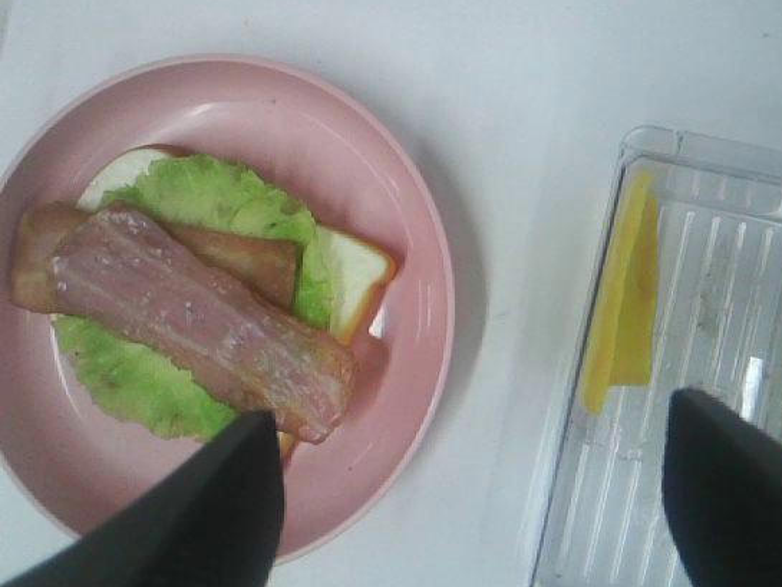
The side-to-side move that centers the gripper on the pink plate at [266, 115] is 0.078m left.
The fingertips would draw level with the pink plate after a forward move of 0.211m.
